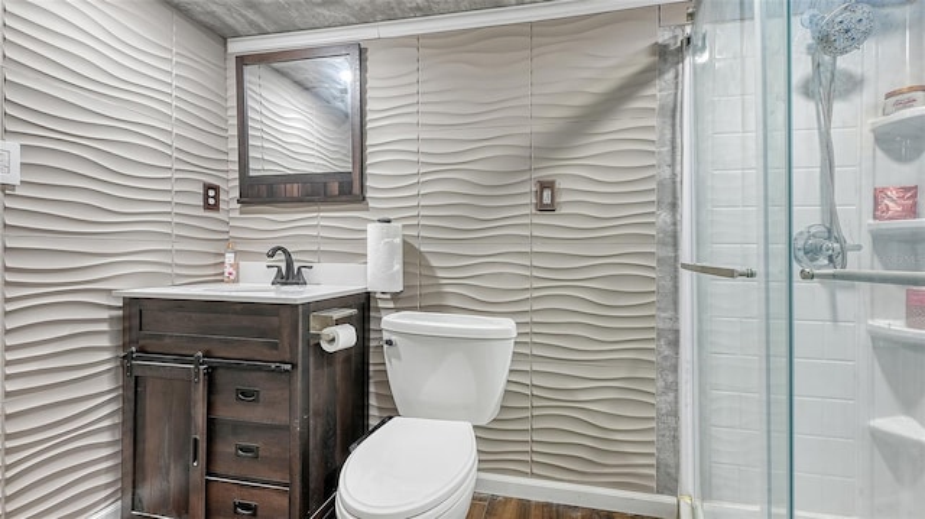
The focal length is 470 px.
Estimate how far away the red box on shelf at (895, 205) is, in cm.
84.0
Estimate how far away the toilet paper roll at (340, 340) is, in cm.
175.2
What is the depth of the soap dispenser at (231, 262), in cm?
231.9
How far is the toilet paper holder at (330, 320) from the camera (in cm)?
174.9
